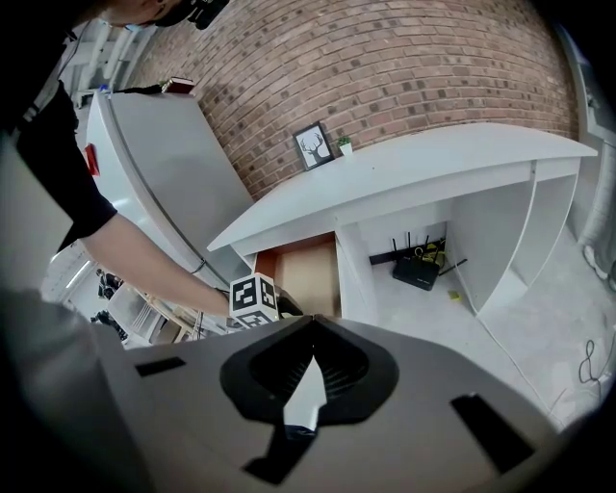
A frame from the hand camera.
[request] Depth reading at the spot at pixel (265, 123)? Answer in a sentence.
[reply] I'd say 61.3 centimetres.
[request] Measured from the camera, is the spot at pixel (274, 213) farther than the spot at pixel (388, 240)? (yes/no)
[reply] No.
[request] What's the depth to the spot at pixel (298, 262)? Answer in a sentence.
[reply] It's roughly 51.0 centimetres from the lens.
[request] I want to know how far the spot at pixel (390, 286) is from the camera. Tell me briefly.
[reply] Roughly 84.5 centimetres from the viewpoint.
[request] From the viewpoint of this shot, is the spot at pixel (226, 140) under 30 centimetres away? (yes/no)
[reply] No.
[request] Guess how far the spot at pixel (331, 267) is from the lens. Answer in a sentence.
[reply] The depth is 44.5 centimetres.
